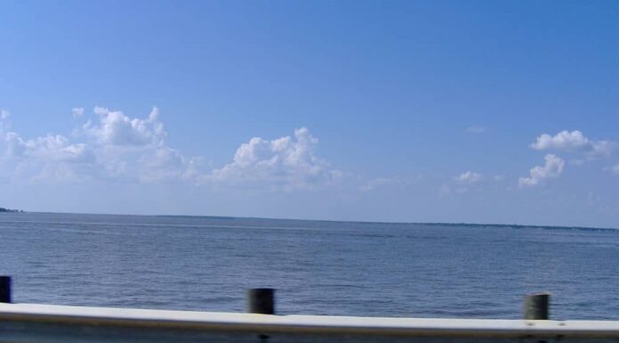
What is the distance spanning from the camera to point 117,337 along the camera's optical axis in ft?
15.9

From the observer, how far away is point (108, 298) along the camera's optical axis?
103ft

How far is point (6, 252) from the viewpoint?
56281 millimetres

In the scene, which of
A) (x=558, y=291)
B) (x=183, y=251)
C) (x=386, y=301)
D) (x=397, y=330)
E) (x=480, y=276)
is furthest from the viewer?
(x=183, y=251)

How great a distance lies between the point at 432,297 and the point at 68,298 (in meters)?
15.8

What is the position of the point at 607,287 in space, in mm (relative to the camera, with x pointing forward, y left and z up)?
(43812, -17072, -6615)

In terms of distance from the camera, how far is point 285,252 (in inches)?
2763

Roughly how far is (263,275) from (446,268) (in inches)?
621

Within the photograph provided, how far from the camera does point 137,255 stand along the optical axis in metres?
60.0

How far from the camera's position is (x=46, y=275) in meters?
39.3

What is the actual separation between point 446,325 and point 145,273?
40.0 metres

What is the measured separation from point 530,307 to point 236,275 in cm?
3782

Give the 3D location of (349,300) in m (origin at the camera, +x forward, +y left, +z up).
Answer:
(32.34, -1.71, -5.45)

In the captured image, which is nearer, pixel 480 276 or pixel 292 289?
pixel 292 289

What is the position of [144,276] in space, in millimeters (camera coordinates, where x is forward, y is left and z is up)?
(41438, 8927, -5679)

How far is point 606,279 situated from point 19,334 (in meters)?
49.9

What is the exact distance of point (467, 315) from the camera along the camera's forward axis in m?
28.3

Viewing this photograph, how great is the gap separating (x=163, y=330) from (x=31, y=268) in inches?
1595

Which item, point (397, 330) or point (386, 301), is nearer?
point (397, 330)

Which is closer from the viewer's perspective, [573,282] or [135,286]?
[135,286]

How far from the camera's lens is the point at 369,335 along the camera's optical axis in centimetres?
484

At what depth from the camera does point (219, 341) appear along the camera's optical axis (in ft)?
15.8

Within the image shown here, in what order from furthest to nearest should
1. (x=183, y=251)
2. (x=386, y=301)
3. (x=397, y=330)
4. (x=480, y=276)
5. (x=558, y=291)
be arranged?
(x=183, y=251) > (x=480, y=276) > (x=558, y=291) > (x=386, y=301) > (x=397, y=330)
